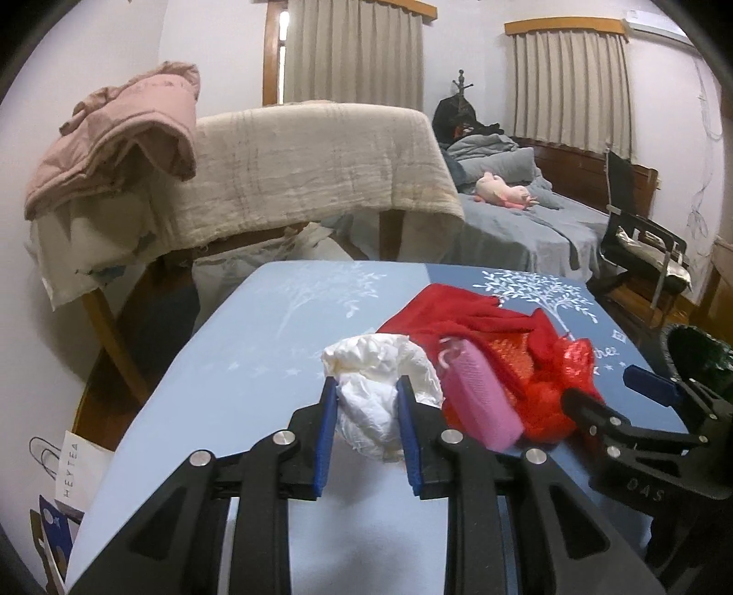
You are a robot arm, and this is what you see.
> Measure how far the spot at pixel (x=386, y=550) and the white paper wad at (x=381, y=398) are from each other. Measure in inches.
4.0 inches
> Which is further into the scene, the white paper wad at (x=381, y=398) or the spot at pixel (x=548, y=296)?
The spot at pixel (x=548, y=296)
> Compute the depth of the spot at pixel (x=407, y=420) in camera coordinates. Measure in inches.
3.6 inches
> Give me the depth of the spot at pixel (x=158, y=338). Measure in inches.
41.0 inches
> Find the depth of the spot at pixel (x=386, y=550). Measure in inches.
4.6 inches
